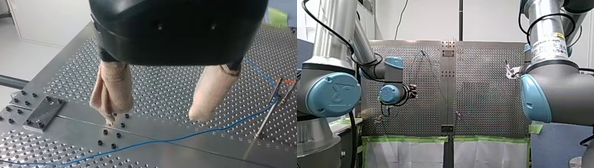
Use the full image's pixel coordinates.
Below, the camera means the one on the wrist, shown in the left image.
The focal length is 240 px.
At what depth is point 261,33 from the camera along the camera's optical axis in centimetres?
96.2

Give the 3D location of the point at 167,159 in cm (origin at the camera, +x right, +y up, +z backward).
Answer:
(4.0, -15.7, -50.3)

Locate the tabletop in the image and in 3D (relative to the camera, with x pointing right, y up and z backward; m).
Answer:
[171, 84], at (0.064, -0.002, -0.691)

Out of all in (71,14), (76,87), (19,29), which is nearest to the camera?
(76,87)

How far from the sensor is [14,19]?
6.228 ft

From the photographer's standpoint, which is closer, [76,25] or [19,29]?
[76,25]

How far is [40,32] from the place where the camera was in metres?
1.921

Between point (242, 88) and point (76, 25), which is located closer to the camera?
point (242, 88)

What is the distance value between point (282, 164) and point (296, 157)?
4.4 cm

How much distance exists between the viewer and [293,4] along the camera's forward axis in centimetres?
107.8

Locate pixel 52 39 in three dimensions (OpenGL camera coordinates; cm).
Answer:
(-74.9, 34.6, -193.4)

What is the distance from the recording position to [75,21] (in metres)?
1.779

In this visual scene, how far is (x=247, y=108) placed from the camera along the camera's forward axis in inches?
24.94

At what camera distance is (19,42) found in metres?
1.993

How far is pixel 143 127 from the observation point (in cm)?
56.5

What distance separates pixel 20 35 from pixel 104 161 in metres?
1.854

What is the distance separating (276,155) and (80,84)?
19.95 inches

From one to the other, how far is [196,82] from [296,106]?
0.272m
